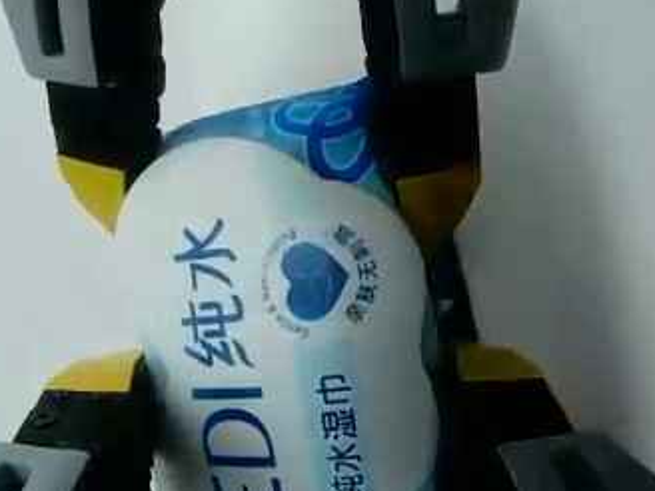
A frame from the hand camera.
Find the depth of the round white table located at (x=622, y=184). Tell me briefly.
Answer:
Around 16.7 cm.
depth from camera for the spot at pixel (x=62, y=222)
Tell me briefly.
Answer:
It's roughly 20.9 cm from the lens.
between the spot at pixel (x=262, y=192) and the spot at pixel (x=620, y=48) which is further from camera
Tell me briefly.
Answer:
Farther: the spot at pixel (x=620, y=48)
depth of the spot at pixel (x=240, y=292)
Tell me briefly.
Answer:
Roughly 9.4 cm.
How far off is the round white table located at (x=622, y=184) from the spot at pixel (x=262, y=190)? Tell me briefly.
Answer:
Best guess: 17.3 cm.
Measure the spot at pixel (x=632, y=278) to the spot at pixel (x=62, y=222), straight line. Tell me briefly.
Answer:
Close to 29.6 cm.
